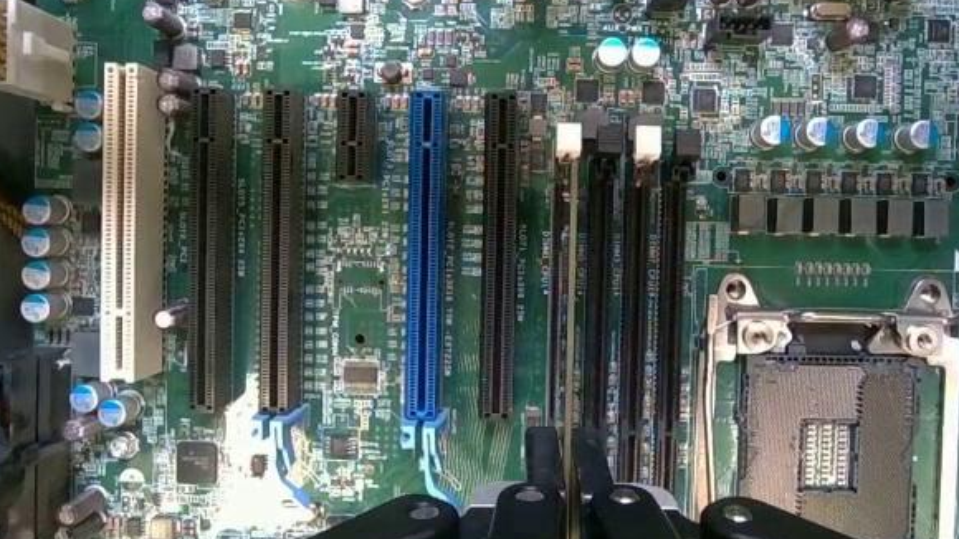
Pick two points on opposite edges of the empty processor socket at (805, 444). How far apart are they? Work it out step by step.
Physical span ≈ 4.9 cm
Edge pixels: (743, 439), (911, 454)
Apparent span = √((911 − 743)² + (454 − 439)²) = 169 px
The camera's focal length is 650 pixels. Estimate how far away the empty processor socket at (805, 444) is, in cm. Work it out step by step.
Distance = focal length × physical span / apparent span = 650 × 4.9 / 169 = 18.8 cm
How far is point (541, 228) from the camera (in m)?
0.19
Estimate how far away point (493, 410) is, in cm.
18.2
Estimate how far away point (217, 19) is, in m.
0.19
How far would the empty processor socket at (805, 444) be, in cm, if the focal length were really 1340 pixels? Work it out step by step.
Distance = focal length × physical span / apparent span = 1340 × 4.9 / 169 = 38.9 cm
